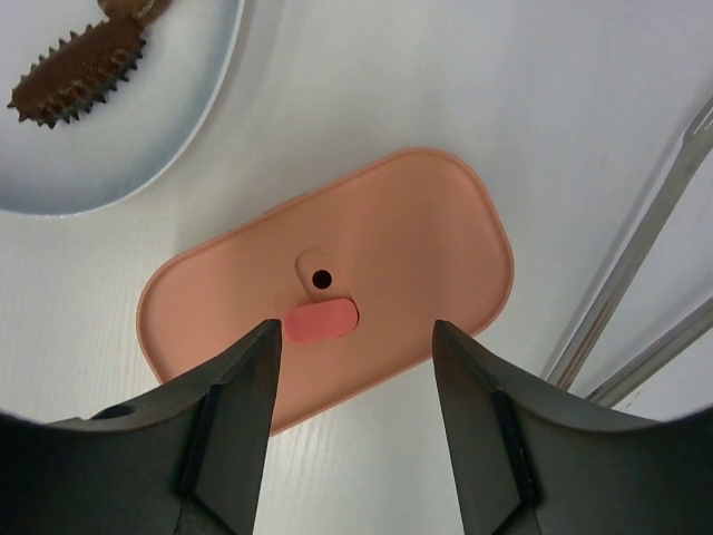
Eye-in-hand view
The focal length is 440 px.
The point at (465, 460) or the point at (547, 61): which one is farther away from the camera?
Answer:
The point at (547, 61)
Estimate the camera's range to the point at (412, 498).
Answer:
~11.2 inches
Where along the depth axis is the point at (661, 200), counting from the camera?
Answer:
~11.0 inches
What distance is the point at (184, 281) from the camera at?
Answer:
~8.4 inches
